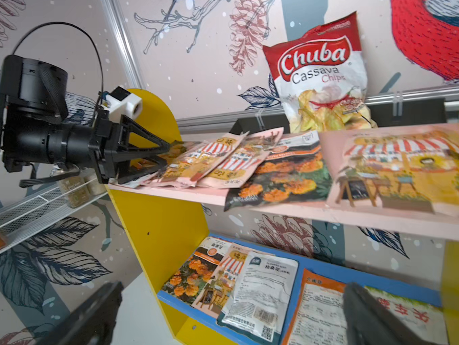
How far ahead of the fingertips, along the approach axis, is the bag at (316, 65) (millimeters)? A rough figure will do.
about 395 millimetres
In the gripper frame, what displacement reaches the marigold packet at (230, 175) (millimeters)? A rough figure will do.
1 millimetre right, 56 millimetres down, 194 millimetres forward
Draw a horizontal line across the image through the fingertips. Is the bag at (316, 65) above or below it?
above
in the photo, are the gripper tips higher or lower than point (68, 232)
lower
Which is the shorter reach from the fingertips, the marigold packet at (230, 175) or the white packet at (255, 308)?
the marigold packet
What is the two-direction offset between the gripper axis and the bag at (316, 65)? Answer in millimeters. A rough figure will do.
160 millimetres right, 51 millimetres up
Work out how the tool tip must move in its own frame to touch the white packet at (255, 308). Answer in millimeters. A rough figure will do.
46 millimetres right, 307 millimetres down, 192 millimetres forward
